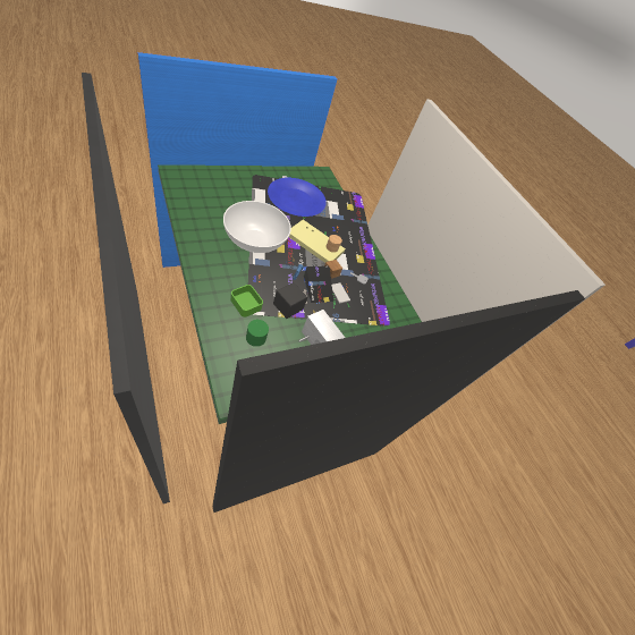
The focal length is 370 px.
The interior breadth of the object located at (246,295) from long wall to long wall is 53 millimeters.
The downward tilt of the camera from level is 52 degrees.
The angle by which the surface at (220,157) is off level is 90 degrees.
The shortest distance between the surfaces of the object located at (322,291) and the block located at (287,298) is 34 millimeters.
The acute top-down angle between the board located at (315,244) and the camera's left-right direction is 35 degrees.
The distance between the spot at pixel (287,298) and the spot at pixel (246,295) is 113 millimeters.
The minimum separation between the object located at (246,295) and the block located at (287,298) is 32 millimeters.
